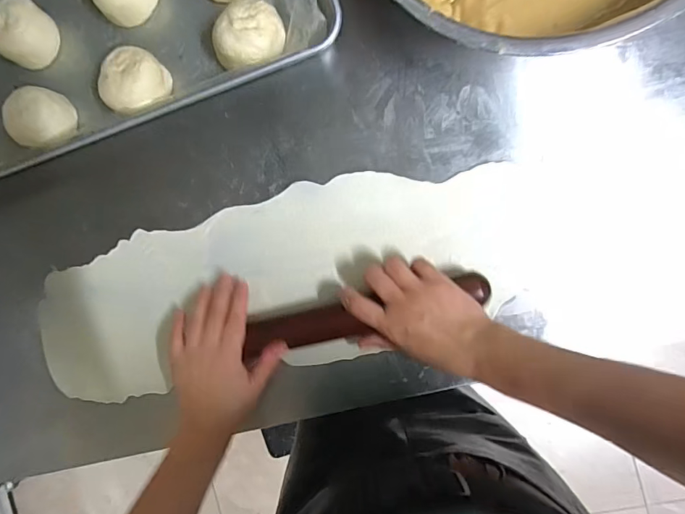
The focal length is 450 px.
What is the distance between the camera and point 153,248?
19.34 inches

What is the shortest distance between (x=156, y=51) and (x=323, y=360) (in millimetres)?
394

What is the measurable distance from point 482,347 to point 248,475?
1.289m

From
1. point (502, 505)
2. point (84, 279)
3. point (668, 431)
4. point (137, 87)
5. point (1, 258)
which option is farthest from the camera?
point (1, 258)

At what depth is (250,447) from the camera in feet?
4.662

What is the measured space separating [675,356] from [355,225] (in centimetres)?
128.0

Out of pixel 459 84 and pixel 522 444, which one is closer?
pixel 459 84

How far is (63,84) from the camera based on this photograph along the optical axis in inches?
19.45

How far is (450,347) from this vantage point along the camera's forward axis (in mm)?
399

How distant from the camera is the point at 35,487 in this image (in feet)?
4.927

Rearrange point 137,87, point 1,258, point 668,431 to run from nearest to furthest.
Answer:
point 668,431, point 137,87, point 1,258

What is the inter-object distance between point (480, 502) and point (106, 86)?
52.1 cm

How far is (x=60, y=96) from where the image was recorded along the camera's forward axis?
0.474 meters

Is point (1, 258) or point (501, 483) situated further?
point (1, 258)

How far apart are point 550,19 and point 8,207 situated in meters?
0.741

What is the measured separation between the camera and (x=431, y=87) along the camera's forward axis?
1.551 feet

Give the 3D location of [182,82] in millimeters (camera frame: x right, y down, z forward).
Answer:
(-181, -195, 492)

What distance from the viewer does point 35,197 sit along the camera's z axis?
0.666m

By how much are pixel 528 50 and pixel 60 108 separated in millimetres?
467

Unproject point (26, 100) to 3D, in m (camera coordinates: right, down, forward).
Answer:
(-0.335, -0.165, 0.448)

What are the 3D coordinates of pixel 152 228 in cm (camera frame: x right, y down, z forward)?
(-21.7, -3.2, 49.0)

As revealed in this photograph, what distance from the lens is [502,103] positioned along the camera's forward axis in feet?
1.534

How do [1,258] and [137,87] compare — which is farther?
[1,258]
